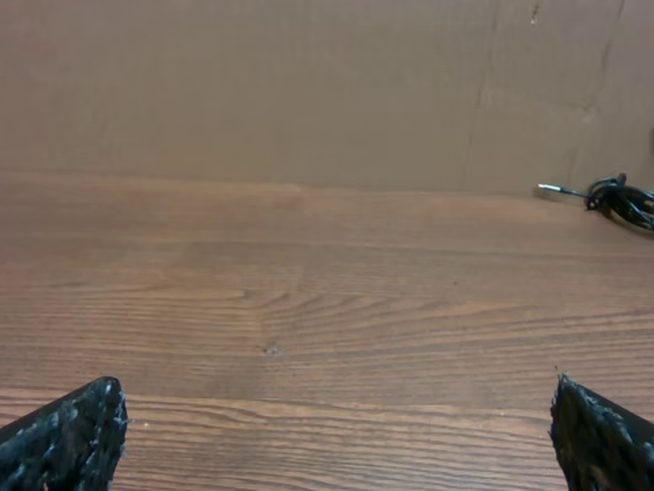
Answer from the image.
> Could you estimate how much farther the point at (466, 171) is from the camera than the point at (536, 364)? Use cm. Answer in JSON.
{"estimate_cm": 26.6}
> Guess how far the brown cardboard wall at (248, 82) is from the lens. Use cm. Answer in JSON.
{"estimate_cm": 55.2}
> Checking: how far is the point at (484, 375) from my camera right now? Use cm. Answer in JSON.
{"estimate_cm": 31.9}
